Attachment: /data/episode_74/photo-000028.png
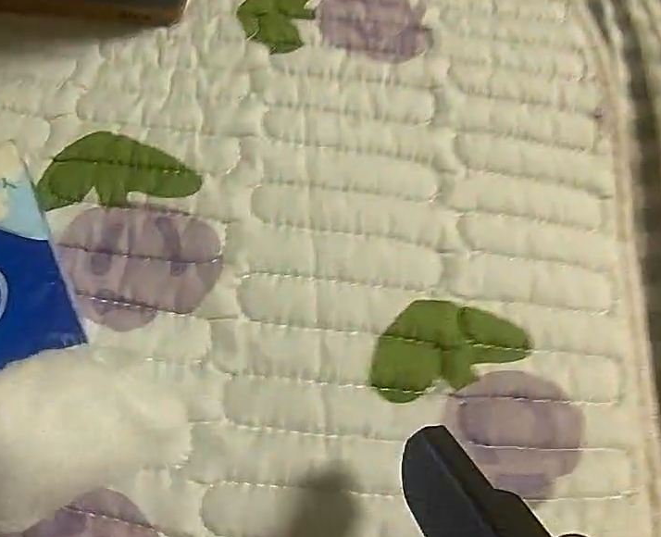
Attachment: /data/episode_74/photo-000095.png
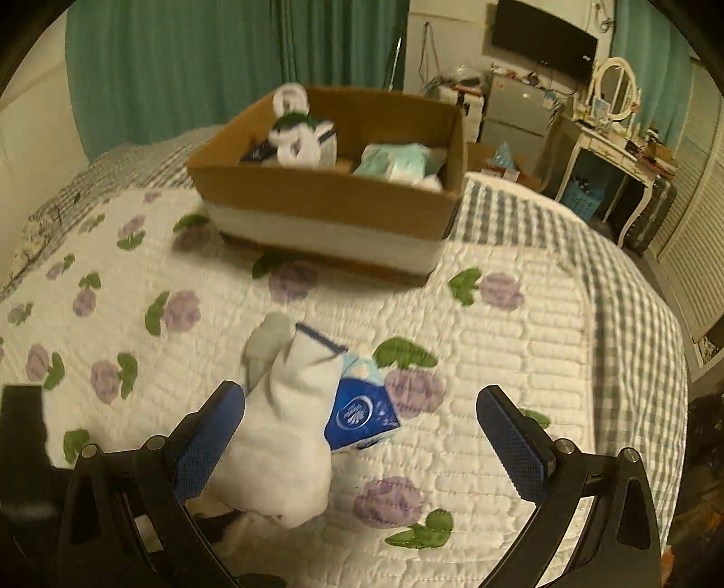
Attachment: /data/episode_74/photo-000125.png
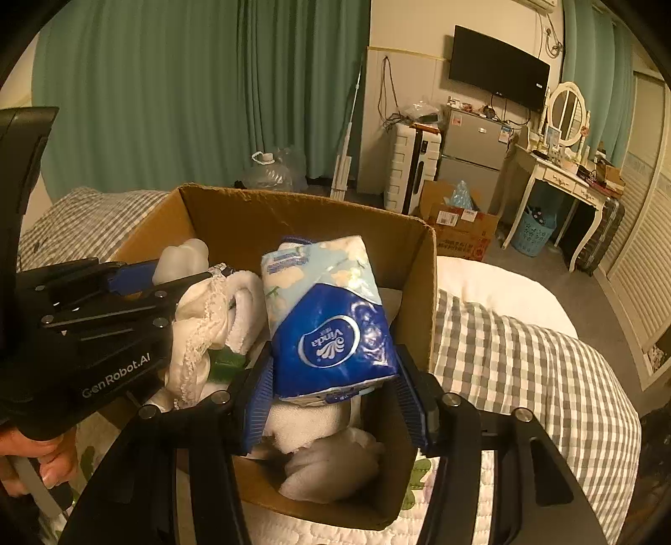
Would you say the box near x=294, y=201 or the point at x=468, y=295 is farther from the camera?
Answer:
point at x=468, y=295
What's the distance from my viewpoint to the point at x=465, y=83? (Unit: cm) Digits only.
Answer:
117.5
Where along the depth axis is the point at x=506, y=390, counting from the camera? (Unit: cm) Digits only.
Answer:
17.9
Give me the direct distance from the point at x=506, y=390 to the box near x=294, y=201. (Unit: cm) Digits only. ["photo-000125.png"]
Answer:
24.0
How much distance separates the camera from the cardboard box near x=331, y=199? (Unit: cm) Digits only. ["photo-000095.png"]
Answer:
18.0
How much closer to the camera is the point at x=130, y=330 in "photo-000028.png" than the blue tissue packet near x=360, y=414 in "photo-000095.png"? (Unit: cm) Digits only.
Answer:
2.6
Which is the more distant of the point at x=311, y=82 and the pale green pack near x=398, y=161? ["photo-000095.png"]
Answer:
point at x=311, y=82
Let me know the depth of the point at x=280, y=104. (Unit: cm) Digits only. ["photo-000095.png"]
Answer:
20.3
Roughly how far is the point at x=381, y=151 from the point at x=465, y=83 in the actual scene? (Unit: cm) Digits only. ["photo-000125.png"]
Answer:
83.0
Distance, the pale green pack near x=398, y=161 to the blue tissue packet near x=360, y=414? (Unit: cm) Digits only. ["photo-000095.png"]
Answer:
21.3
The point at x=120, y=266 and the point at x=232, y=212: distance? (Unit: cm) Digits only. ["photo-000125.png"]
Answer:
10.4
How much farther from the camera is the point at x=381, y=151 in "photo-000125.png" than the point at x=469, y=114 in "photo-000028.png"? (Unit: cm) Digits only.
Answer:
150.0
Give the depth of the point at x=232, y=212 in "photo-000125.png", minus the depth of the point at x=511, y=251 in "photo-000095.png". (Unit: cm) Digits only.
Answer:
-6.7
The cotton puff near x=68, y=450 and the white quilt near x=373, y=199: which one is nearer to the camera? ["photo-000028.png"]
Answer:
cotton puff
